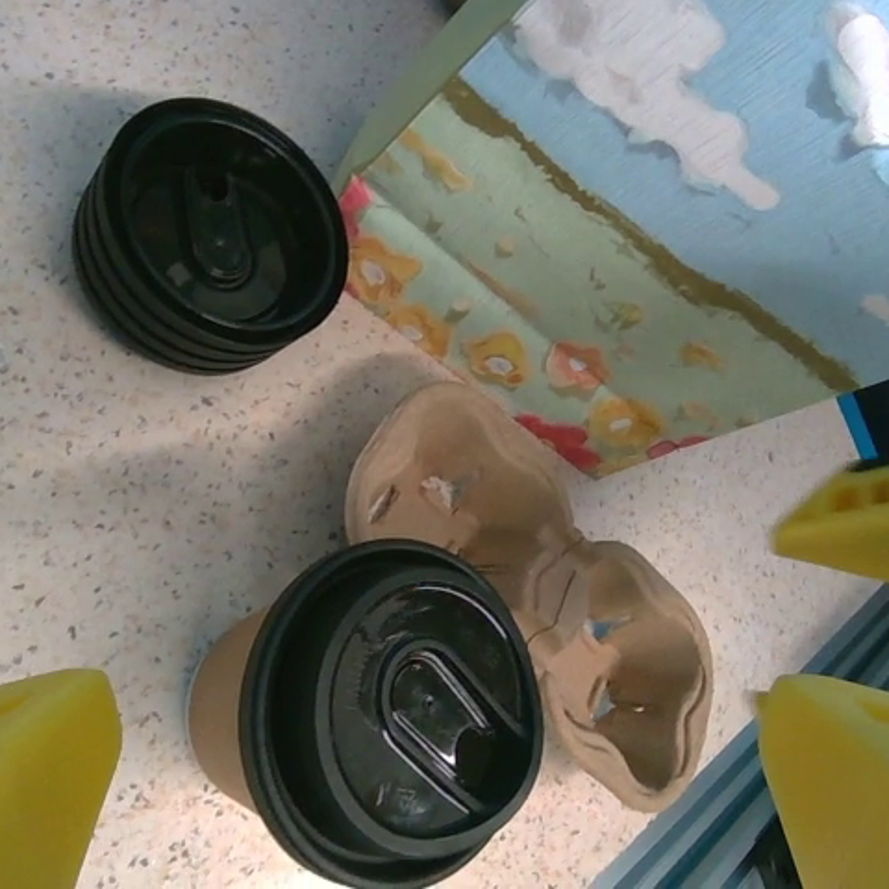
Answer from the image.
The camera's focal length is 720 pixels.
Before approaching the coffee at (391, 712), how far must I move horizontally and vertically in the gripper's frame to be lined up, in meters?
left: 0.011 / down: 0.068

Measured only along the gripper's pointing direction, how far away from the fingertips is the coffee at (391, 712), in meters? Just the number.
0.062

